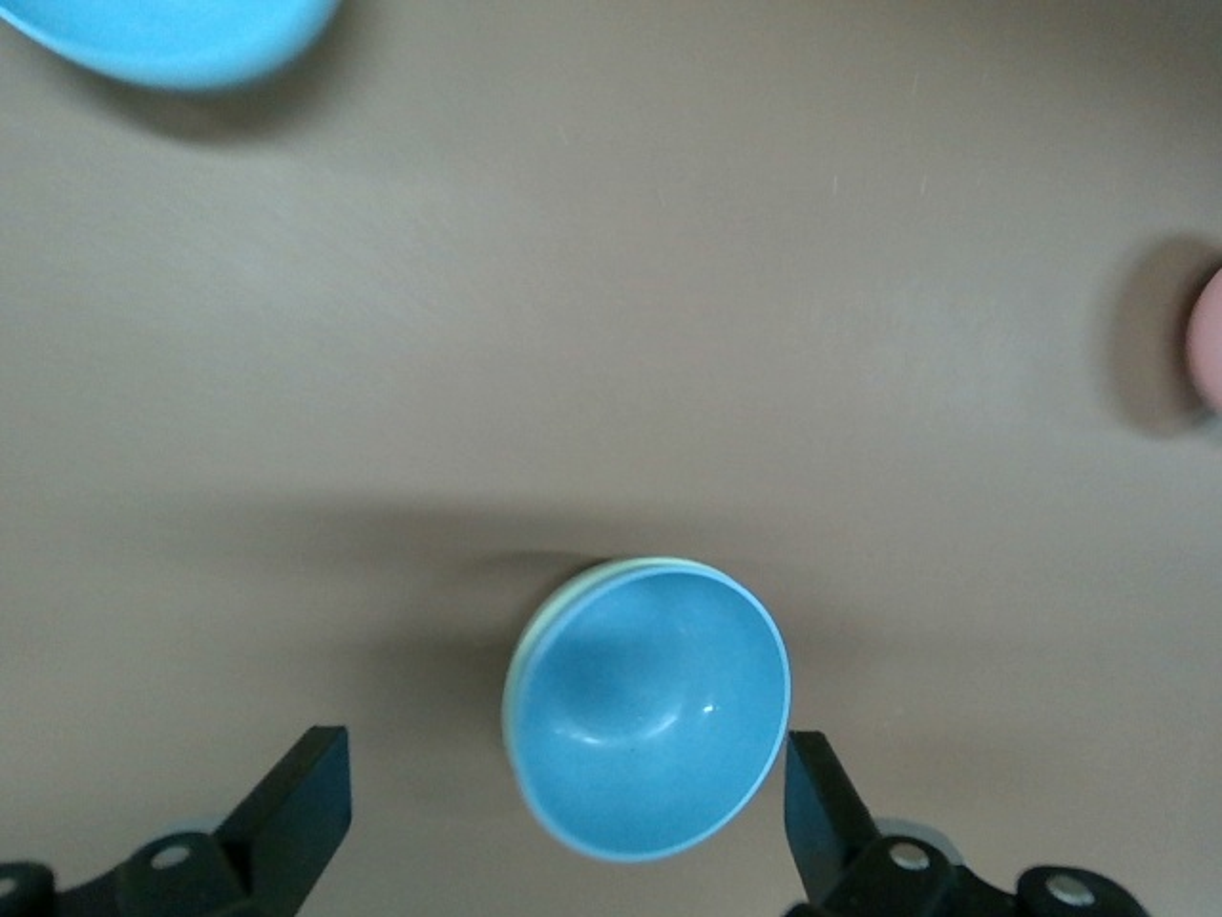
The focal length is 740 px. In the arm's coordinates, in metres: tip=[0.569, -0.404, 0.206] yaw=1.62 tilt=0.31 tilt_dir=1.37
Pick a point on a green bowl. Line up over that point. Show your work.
Green bowl: at (518, 673)
Going straight down, the gripper lands at: (472, 534)
Error right in the image ≈ 0.014 m
Error up in the image ≈ -0.055 m
Image right, in the arm's axes = (cos(yaw), sin(yaw)) = (cos(1.62), sin(1.62)) = (-0.049, 0.999)
Image up, in the arm's axes = (-sin(yaw), cos(yaw)) = (-0.999, -0.049)
Move = error right × image right + error up × image up = 0.014 × (-0.049, 0.999) + (-0.055) × (-0.999, -0.049) = (0.054, 0.017) m
Goal = tip + move = (0.569, -0.404) + (0.054, 0.017) = (0.623, -0.387) m
Distance to move = √(0.054² + 0.017²) = 0.057 m
Lined up already (within 0.02 m)? 0.057 ≥ 0.02, so no
